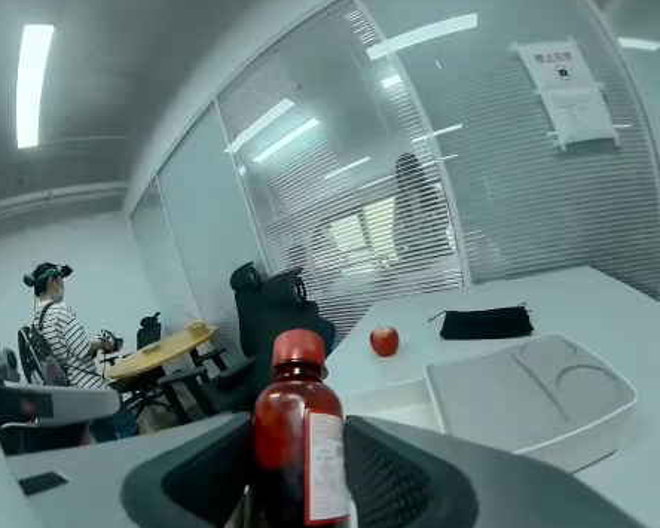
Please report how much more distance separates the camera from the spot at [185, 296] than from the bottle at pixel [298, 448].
Close to 6.0 ft.

